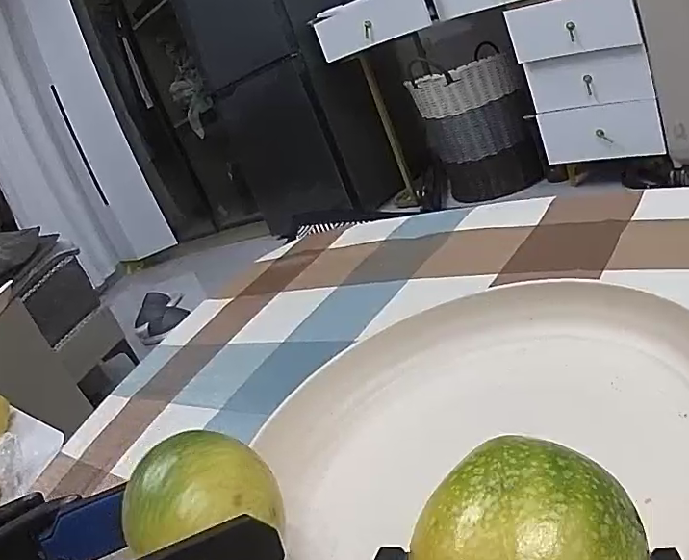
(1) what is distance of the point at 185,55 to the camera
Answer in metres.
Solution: approx. 2.57 m
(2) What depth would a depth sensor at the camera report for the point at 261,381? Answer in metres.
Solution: approx. 0.37 m
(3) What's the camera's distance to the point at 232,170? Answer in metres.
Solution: approx. 2.75 m
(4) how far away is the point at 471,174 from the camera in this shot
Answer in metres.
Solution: approx. 1.93 m
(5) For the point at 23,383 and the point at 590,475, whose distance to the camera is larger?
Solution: the point at 23,383
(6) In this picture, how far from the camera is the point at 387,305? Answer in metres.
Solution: approx. 0.38 m
